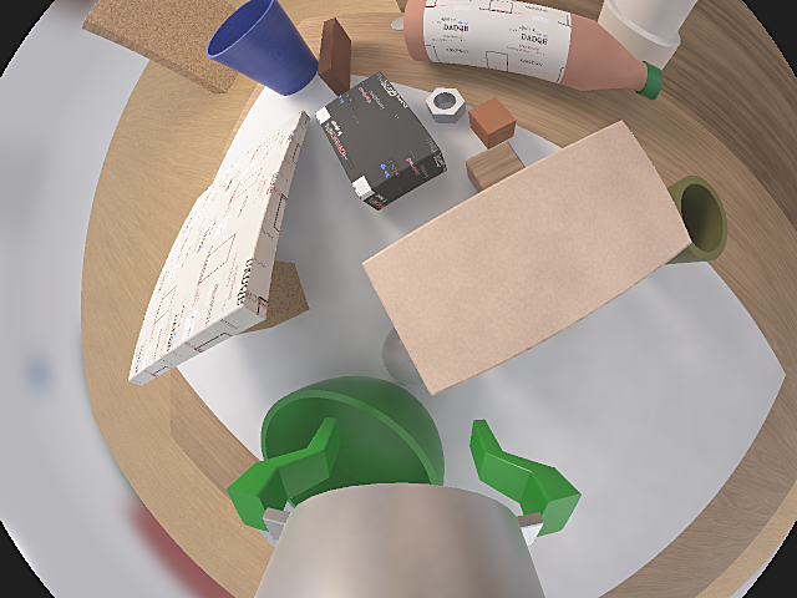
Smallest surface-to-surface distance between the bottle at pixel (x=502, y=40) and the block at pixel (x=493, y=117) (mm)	34 mm
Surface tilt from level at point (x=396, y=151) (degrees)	0 deg
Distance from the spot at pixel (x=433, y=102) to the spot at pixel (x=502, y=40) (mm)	72 mm
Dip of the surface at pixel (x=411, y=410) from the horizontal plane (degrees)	82 deg
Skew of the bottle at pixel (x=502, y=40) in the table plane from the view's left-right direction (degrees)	16 deg
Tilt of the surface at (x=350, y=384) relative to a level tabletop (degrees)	84 deg
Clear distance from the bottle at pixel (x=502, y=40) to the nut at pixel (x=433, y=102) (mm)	26 mm
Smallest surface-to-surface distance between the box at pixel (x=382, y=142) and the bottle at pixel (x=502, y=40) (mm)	30 mm
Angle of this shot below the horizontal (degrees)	73 deg
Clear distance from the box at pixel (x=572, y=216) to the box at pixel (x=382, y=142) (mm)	61 mm
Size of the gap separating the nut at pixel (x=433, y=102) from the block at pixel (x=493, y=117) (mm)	11 mm
